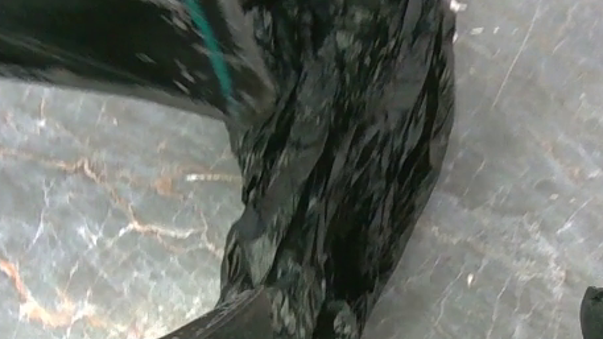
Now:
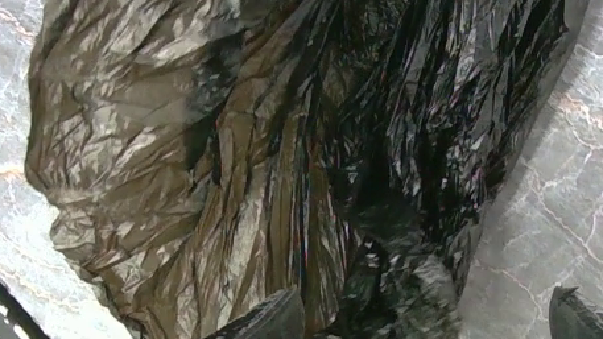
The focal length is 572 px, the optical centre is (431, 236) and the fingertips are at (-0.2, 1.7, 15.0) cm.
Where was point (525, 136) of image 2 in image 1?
[405, 239]
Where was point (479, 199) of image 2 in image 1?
[374, 278]
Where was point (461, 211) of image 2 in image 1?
[360, 284]
